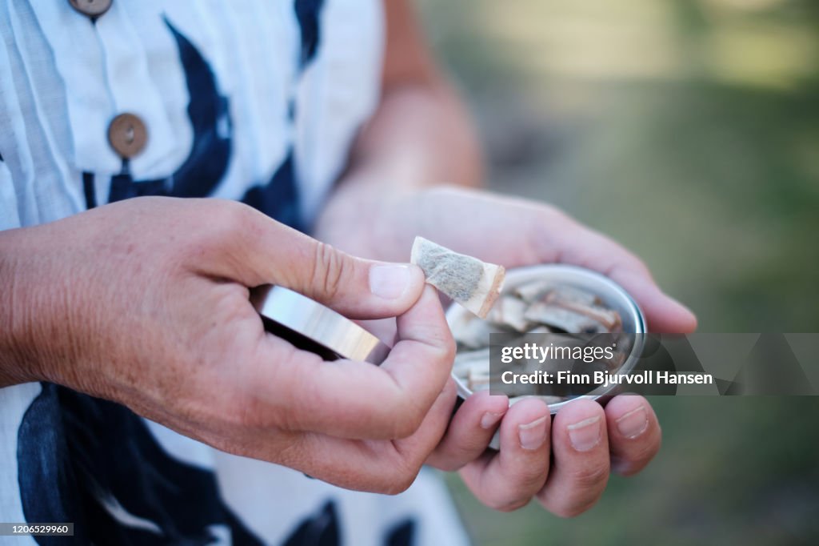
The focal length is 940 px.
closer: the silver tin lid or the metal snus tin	the silver tin lid
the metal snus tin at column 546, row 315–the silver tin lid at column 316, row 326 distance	108 millimetres
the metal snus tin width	71 millimetres
